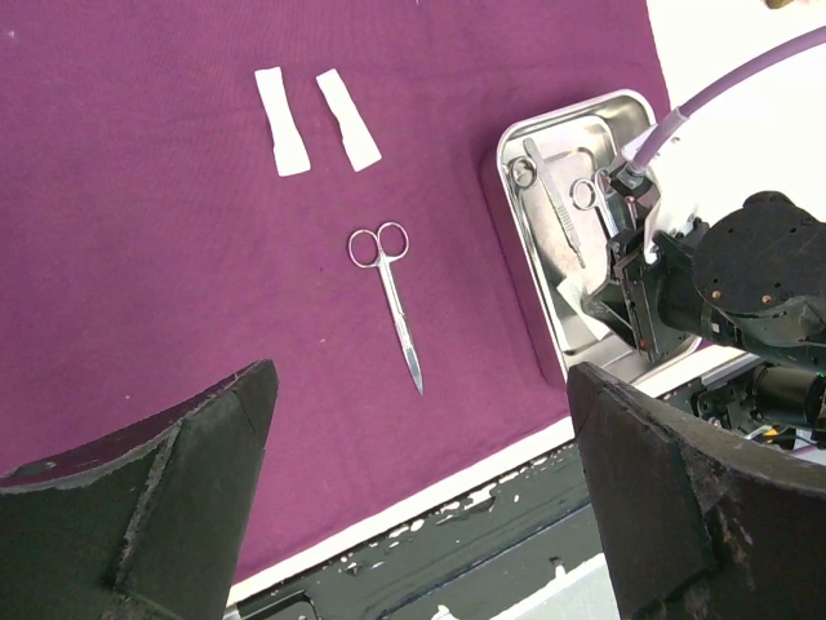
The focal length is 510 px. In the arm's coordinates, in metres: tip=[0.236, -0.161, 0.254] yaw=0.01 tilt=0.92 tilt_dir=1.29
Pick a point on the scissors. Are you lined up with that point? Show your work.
Scissors: pixel (382, 261)
Going straight down, the gripper lands at: (314, 336)
Error right in the picture ≈ 0.053 m
Error up in the picture ≈ 0.056 m
Picture right, in the arm's axes = (cos(yaw), sin(yaw)) = (cos(0.01), sin(0.01)) = (1.000, 0.010)
Picture up, in the arm's axes = (-sin(yaw), cos(yaw)) = (-0.010, 1.000)
Move = error right × picture right + error up × picture up = 0.053 × (1.000, 0.010) + 0.056 × (-0.010, 1.000) = (0.052, 0.057) m
New position = tip + move = (0.236, -0.161) + (0.052, 0.057) = (0.288, -0.104) m
Length of the move = √(0.052² + 0.057²) = 0.077 m
Lined up (within 0.02 m)? 0.077 ≥ 0.02, so no
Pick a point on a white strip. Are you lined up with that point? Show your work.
White strip: pixel (359, 145)
Going straight down, the gripper lands at: (314, 336)
Error right in the picture ≈ 0.033 m
Error up in the picture ≈ 0.144 m
Picture right, in the arm's axes = (cos(yaw), sin(yaw)) = (cos(0.01), sin(0.01)) = (1.000, 0.010)
Picture up, in the arm's axes = (-sin(yaw), cos(yaw)) = (-0.010, 1.000)
Move = error right × picture right + error up × picture up = 0.033 × (1.000, 0.010) + 0.144 × (-0.010, 1.000) = (0.032, 0.144) m
New position = tip + move = (0.236, -0.161) + (0.032, 0.144) = (0.268, -0.017) m
Length of the move = √(0.032² + 0.144²) = 0.148 m
Lined up (within 0.02 m)? 0.148 ≥ 0.02, so no
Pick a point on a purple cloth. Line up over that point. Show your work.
Purple cloth: pixel (164, 264)
Going straight down, the gripper lands at: (314, 336)
Error right in the picture ≈ -0.101 m
Error up in the picture ≈ 0.051 m
Picture right, in the arm's axes = (cos(yaw), sin(yaw)) = (cos(0.01), sin(0.01)) = (1.000, 0.010)
Picture up, in the arm's axes = (-sin(yaw), cos(yaw)) = (-0.010, 1.000)
Move = error right × picture right + error up × picture up = -0.101 × (1.000, 0.010) + 0.051 × (-0.010, 1.000) = (-0.102, 0.050) m
New position = tip + move = (0.236, -0.161) + (-0.102, 0.050) = (0.134, -0.111) m
Length of the move = √((-0.102)² + 0.050²) = 0.114 m
Lined up to begin with (within 0.02 m)? 0.114 ≥ 0.02, so no
